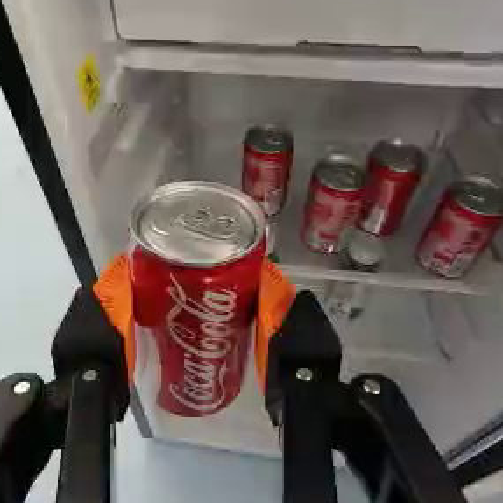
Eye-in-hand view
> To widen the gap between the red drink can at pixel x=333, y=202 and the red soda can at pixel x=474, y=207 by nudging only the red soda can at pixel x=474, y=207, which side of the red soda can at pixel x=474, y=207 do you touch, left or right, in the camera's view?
left
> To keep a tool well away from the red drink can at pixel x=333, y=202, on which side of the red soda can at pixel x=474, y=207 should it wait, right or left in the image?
right
